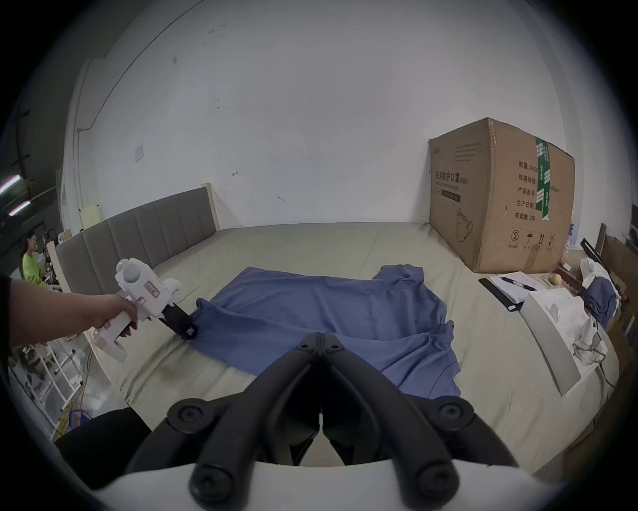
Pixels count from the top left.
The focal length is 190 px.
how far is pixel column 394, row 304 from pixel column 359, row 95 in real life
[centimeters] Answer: 108.3 cm
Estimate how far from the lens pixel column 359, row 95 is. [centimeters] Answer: 79.7 cm
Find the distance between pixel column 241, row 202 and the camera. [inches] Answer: 49.4 in
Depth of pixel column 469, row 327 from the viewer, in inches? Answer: 12.0 in
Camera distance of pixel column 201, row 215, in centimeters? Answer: 116.6 cm
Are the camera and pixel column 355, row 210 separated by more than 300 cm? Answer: no
